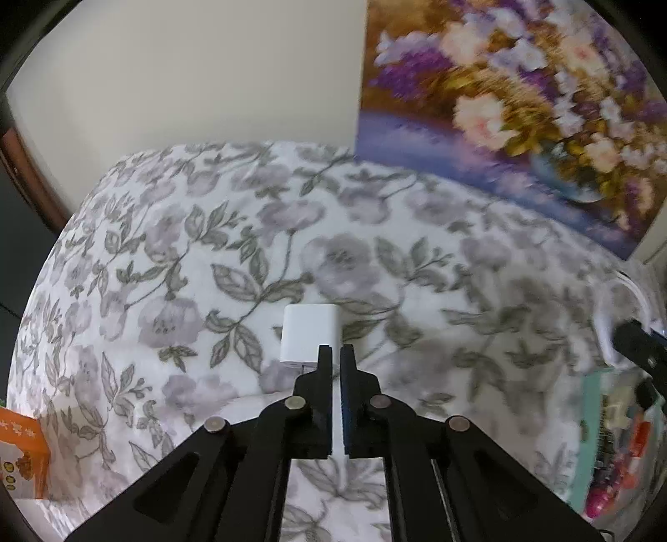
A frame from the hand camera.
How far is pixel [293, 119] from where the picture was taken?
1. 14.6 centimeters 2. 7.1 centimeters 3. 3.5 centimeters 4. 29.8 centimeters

4

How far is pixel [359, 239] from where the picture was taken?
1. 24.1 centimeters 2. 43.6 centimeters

1

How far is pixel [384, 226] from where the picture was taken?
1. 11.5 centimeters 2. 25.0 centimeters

2

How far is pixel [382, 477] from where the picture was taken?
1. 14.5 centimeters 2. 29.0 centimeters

1

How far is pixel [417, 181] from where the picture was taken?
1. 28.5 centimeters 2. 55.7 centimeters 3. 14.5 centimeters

1

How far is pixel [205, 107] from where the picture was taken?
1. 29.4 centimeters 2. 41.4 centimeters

1

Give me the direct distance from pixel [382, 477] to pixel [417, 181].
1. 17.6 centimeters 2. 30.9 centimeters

2

